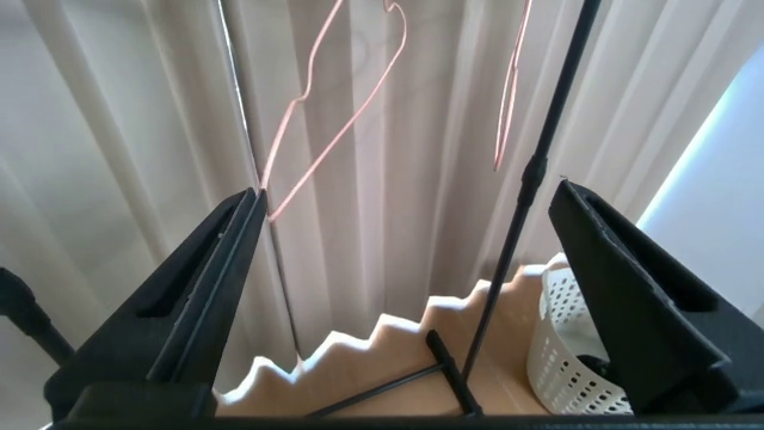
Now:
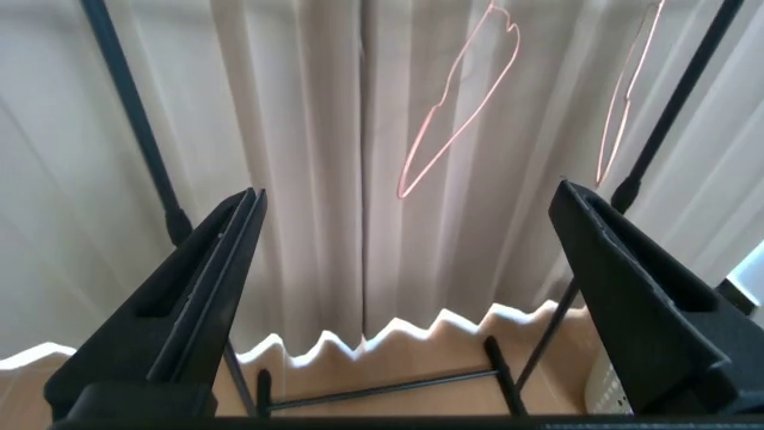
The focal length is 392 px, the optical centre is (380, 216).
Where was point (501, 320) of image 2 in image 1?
[440, 312]
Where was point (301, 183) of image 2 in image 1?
[193, 205]
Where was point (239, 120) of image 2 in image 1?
[97, 141]
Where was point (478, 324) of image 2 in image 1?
[419, 321]
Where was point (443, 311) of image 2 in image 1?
[382, 315]
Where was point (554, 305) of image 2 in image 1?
[487, 284]
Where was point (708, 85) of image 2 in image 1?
[596, 55]
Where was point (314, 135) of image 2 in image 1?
[198, 149]
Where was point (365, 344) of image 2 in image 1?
[303, 364]
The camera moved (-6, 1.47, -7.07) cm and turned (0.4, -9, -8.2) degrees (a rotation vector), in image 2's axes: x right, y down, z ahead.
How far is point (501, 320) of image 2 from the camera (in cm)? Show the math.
Match in image 1: (440, 312)
Lens distortion: small
Without the rotation = (440, 312) rotated by (-0.4, 9, 8.2) degrees = (490, 331)
Disparity in x = 490 - 501 = -11 px
Pixels from centre = 490 - 380 = 110 px
Depth = (focal length * move right - pixels from centre * move ahead) / disparity = (392 * (-6) - 110 * (-7.07)) / (-11) = (-2352 - (-777.7)) / (-11) = -1574.3 / (-11) = 143.1 cm
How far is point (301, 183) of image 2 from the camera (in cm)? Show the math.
Match in image 1: (193, 205)
Lens distortion: small
Without the rotation = (193, 205) rotated by (-0.4, 9, 8.2) degrees = (267, 188)
Disparity in x = 267 - 301 = -34 px
Pixels from centre = 267 - 380 = -113 px
Depth = (focal length * move right - pixels from centre * move ahead) / disparity = (392 * (-6) - (-113) * (-7.07)) / (-34) = (-2352 - 798.91) / (-34) = -3150.91 / (-34) = 92.7 cm
